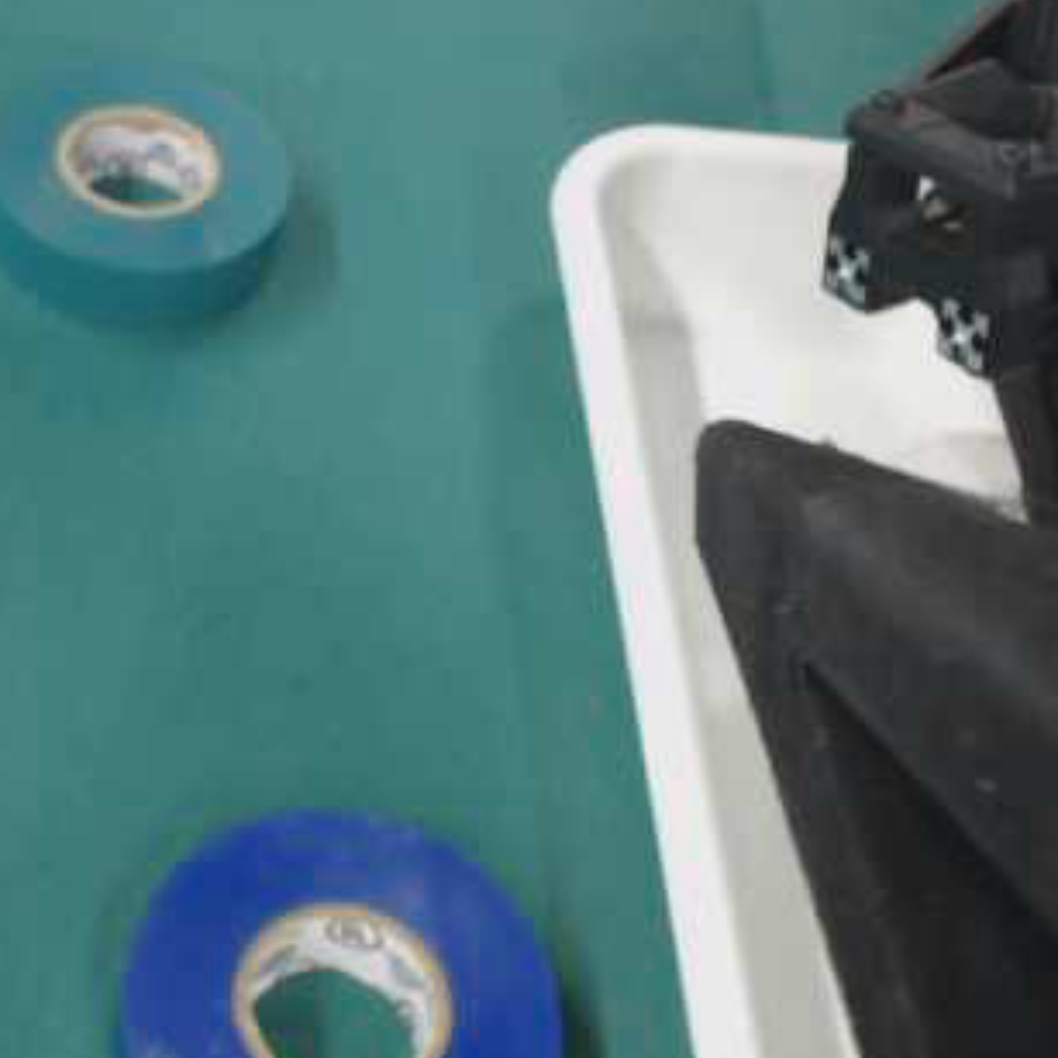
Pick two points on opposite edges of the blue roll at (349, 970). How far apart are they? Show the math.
Actual size ≈ 7.0 cm
Edges: (129, 970), (549, 970)
Size in the image = 549 − 129 = 420 px
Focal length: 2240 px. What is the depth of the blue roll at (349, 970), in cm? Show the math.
Distance = focal length × actual size ÷ size in the image = 2240 × 7.0 ÷ 420 = 37.3 cm
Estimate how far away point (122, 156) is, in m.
0.50
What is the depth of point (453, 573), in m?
0.45
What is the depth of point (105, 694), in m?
0.41
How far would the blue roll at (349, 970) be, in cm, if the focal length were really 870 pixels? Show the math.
Distance = focal length × actual size ÷ size in the image = 870 × 7.0 ÷ 420 = 14.5 cm
